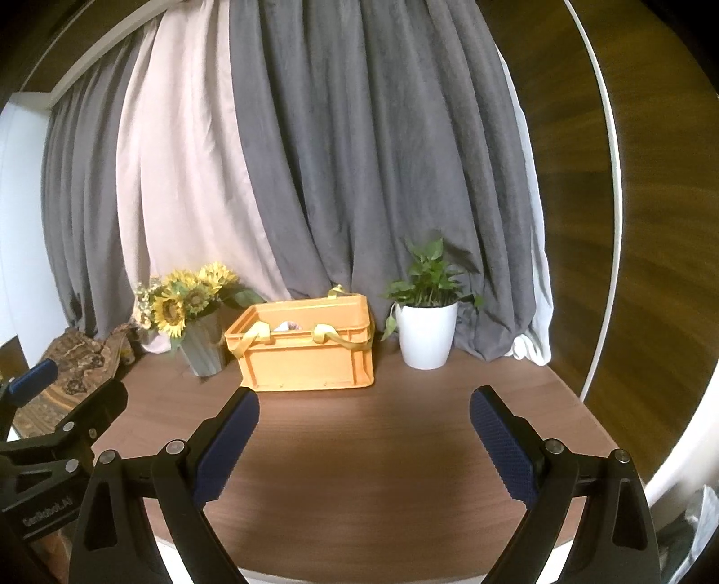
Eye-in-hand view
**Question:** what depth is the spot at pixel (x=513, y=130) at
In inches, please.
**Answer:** 17.3in

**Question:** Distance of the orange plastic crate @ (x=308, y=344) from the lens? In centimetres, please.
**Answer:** 50.5cm

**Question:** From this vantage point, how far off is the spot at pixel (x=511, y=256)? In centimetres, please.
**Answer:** 51.2cm

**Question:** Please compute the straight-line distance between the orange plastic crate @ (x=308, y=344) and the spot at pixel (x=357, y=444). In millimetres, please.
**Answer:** 203mm

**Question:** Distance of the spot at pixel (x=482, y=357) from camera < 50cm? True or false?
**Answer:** false

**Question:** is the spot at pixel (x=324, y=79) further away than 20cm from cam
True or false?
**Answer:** true

